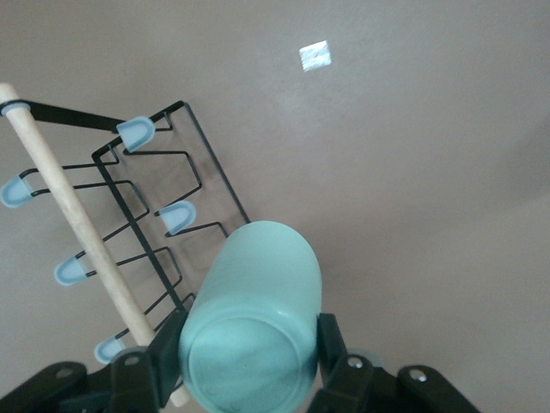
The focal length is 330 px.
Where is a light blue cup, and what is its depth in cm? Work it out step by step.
Pixel: (249, 337)
Opposite edges: (190, 313), (316, 321)
Size in pixels = √((316 - 190)² + (321 - 313)²) = 126 px
Real size ≈ 5.0 cm
Distance = focal length × real size / size in pixels = 330 × 5.0 / 126 = 13.1 cm
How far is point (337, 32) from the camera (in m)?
0.351
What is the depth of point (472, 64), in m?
0.341
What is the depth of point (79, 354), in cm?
44.7
